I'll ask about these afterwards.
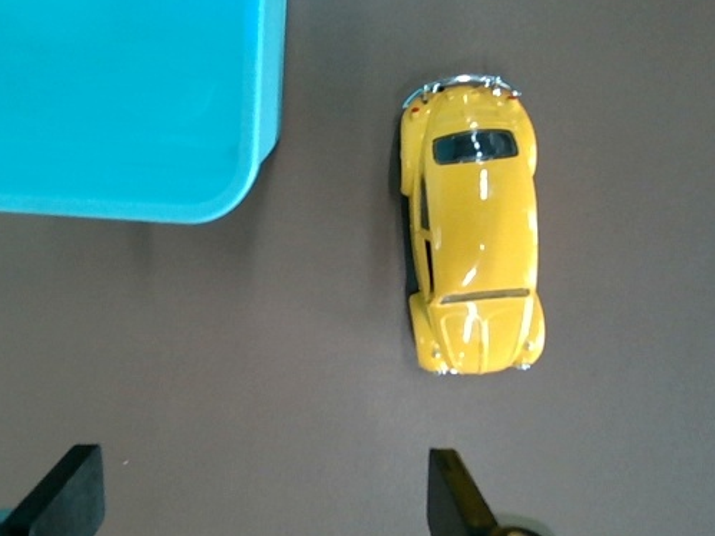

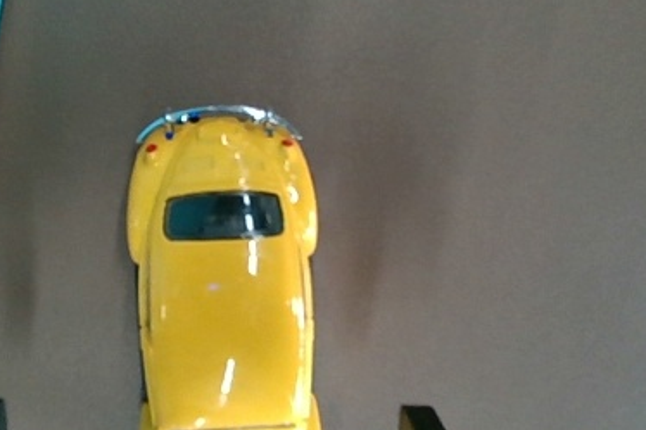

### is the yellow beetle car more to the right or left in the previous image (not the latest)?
Right

